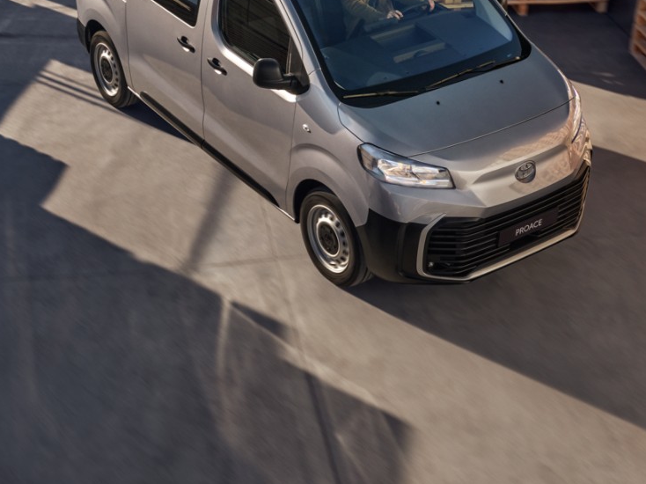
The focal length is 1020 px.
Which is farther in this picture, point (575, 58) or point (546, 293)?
point (575, 58)

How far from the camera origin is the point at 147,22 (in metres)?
8.03

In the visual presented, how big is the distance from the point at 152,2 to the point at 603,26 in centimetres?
532

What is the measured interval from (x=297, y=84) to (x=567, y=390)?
2.55 meters

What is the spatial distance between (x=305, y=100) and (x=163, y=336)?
5.88ft

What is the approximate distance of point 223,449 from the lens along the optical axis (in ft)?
19.0

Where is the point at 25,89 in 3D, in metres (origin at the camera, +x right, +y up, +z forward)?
(-2.84, 1.46, 9.59)

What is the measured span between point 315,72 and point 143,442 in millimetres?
2560

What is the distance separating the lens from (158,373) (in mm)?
6289

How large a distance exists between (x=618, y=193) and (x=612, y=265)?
1.01 metres

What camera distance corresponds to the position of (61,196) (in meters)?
8.04

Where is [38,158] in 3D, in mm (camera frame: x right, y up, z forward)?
(-2408, 702, 8515)

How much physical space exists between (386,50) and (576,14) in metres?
5.12

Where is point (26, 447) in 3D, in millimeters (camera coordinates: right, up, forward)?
(-1671, -1157, 5763)

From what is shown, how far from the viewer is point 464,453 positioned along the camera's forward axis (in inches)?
229

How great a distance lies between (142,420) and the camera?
5956 millimetres

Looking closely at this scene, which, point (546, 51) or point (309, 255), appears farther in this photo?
point (546, 51)

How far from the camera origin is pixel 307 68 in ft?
21.7

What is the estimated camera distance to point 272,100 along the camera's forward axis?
6.92m

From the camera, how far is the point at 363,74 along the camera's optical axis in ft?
21.9

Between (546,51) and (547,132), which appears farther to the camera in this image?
(546,51)
